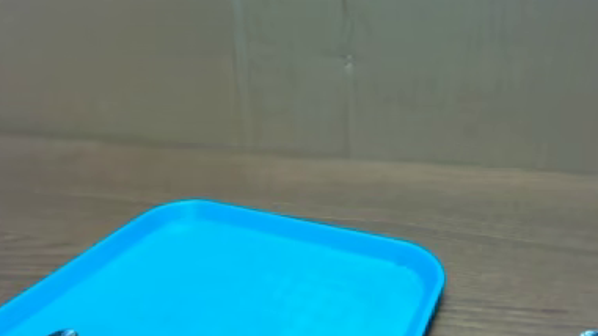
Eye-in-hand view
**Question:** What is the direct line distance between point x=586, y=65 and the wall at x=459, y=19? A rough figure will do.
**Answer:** Around 14 cm.

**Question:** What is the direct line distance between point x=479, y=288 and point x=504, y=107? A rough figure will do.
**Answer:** Around 25 cm.

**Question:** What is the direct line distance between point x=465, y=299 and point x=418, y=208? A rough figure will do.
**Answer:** Around 15 cm.

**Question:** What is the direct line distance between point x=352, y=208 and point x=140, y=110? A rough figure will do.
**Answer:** Around 37 cm.

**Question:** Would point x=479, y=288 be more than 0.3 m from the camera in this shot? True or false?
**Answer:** true

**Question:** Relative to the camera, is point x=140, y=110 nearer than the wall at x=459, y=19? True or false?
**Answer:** false

